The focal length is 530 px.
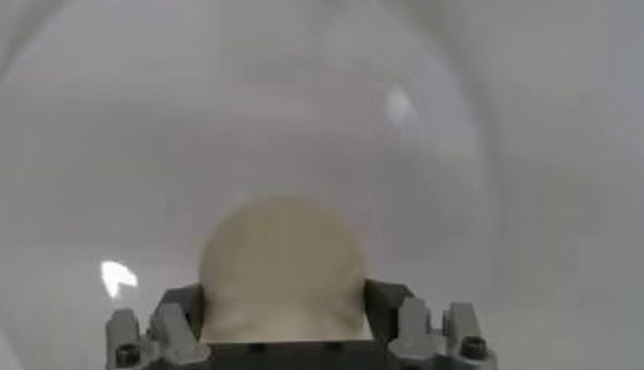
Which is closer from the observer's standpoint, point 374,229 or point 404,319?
point 404,319

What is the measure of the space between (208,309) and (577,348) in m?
0.281

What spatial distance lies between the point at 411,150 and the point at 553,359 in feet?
0.573

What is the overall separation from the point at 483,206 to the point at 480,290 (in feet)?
0.181

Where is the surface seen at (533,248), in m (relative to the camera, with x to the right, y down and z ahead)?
(0.143, 0.043, 0.375)

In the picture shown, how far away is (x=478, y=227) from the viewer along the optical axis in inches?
14.13

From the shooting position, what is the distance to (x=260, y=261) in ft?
0.739

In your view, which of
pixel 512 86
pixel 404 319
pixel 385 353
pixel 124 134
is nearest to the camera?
pixel 385 353

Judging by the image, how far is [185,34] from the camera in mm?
324

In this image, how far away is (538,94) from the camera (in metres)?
0.377

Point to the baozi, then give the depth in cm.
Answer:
(284, 271), 22.5 cm

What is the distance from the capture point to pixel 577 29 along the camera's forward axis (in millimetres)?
383

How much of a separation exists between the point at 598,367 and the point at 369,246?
0.183 metres

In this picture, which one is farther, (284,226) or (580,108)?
(580,108)

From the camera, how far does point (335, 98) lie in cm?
34.6

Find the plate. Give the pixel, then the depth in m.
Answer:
(76, 198), 0.316 m

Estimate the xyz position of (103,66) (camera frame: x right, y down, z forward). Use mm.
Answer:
(-134, -72, 313)

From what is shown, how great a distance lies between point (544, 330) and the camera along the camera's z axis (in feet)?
1.234

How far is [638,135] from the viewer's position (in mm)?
389
